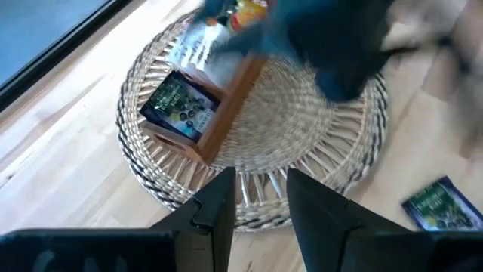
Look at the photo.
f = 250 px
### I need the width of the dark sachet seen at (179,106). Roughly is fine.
3 inches

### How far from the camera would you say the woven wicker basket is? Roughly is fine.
13 inches

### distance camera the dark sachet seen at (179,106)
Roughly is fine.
11 inches

